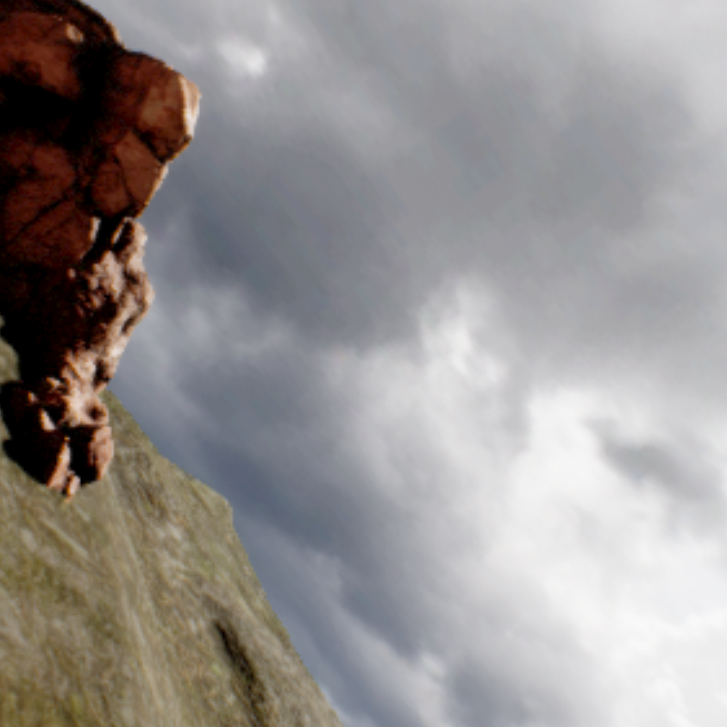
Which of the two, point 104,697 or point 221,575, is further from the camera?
point 221,575

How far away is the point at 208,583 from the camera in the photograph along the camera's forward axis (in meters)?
48.6

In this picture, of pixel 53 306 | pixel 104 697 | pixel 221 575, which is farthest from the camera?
pixel 221 575

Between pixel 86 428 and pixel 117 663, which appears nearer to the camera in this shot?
pixel 117 663

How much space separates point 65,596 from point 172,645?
19.3 meters

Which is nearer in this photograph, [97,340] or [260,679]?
[97,340]

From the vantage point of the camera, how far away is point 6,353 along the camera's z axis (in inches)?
889

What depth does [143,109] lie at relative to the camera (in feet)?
79.5

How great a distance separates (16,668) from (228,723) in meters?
22.8

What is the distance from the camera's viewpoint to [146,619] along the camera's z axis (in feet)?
80.2

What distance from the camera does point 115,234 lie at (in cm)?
2520

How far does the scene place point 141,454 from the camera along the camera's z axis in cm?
5074

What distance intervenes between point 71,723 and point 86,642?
236cm

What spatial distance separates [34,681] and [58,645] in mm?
1393

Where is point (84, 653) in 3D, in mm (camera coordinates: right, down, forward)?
(-5944, 6163, 18322)

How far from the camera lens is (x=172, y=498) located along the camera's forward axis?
167 ft

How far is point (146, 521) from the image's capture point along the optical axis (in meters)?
44.7

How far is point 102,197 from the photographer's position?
2386 cm

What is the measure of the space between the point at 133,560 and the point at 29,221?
10516mm

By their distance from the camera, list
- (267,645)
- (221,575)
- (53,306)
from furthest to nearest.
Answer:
(221,575) > (267,645) > (53,306)

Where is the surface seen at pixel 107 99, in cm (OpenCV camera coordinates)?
(-750, -780, 2457)

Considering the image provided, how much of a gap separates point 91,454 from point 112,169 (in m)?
7.95

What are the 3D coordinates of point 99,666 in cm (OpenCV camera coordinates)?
(-569, 653, 1855)
